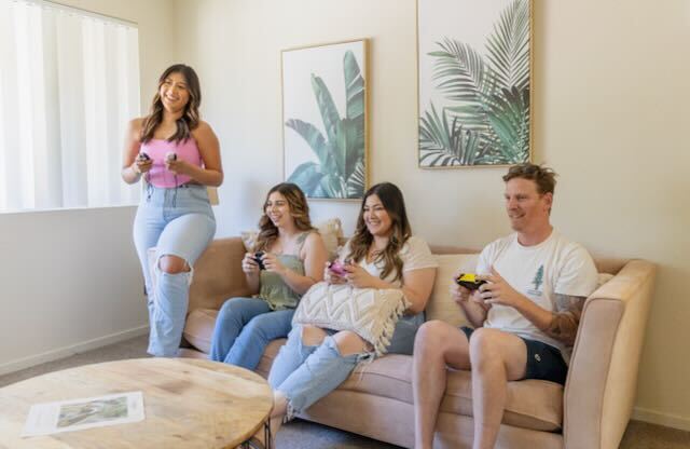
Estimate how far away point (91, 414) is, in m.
1.44
